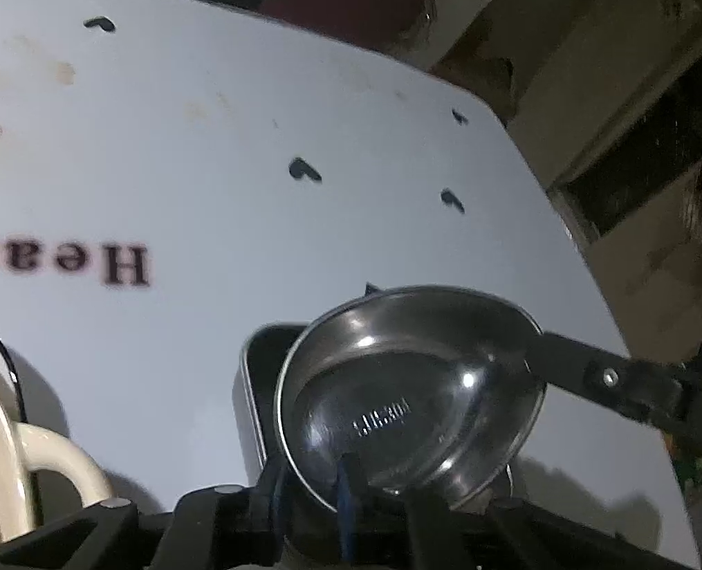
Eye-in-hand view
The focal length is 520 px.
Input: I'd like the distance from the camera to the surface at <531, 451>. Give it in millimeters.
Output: 338
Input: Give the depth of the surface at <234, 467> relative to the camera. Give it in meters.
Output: 0.222
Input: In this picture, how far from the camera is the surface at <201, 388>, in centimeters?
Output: 23.6
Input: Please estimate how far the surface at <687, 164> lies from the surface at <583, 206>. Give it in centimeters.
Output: 65.0
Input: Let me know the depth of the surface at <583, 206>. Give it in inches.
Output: 100.6
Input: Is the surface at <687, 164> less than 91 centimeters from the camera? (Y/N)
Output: N
